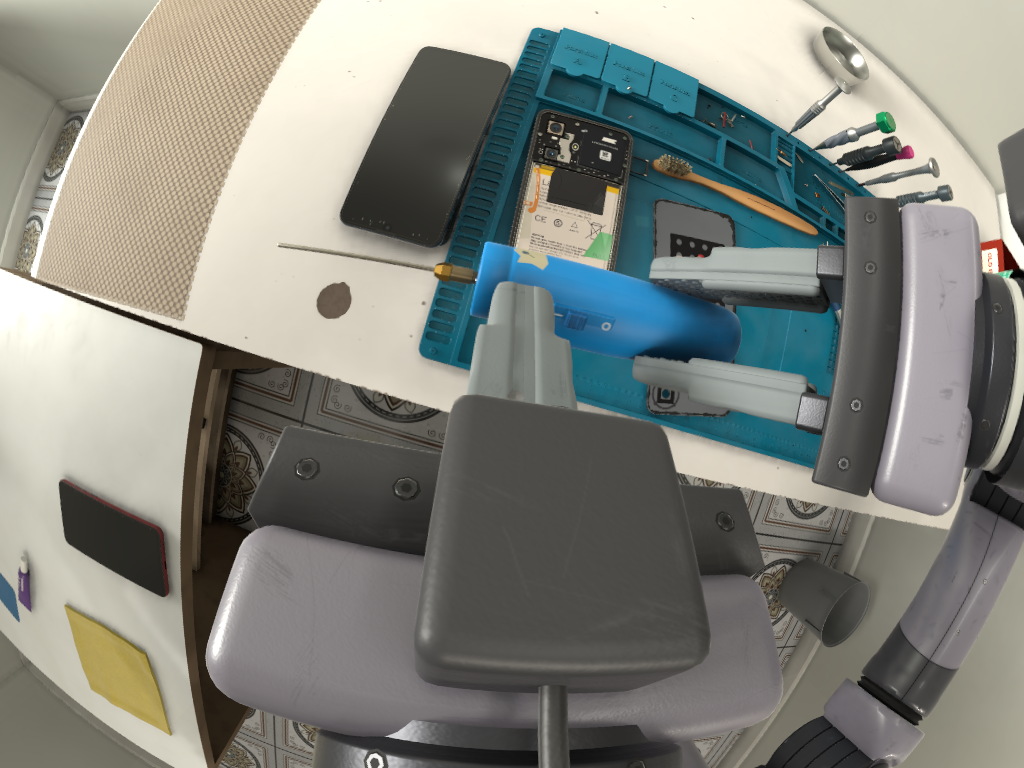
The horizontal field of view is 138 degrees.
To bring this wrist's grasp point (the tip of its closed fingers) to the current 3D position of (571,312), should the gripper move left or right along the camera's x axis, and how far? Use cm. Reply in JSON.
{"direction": "right", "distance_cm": 2.1}

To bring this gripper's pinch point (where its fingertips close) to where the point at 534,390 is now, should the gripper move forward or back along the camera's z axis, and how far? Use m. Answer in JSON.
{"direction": "back", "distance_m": 0.049}

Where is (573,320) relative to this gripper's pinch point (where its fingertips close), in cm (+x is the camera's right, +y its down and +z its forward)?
(2.2, 0.0, 0.7)

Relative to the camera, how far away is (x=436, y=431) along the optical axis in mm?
1030

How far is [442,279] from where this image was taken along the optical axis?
0.563ft

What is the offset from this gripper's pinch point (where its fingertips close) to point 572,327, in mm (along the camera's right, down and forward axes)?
(22, 3, 8)

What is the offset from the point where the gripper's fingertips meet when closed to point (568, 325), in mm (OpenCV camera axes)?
(20, 2, 8)

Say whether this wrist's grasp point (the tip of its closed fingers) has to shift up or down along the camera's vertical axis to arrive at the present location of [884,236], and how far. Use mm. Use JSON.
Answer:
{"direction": "up", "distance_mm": 21}

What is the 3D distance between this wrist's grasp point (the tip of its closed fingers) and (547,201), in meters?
0.16

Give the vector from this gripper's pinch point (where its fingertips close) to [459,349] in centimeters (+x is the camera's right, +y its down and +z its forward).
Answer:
(-3.7, 0.2, 12.3)

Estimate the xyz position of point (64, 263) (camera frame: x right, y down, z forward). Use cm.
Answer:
(-44.2, -11.9, 24.1)

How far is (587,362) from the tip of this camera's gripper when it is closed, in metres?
0.14

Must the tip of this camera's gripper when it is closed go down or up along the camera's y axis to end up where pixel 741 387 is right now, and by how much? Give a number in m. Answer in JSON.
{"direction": "down", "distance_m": 0.026}

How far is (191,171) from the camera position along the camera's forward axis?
0.25 metres

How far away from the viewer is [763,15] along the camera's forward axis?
0.29 m

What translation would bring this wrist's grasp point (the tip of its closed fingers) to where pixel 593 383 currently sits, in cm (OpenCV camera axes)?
(5.4, 2.5, 13.5)

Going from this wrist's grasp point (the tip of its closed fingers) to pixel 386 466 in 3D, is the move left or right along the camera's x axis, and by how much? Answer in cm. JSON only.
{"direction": "left", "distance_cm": 2.4}
